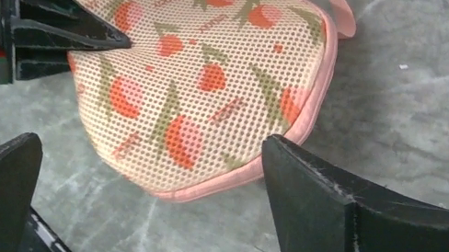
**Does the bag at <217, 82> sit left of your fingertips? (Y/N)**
N

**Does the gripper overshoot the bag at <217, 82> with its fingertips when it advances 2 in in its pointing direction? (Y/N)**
N

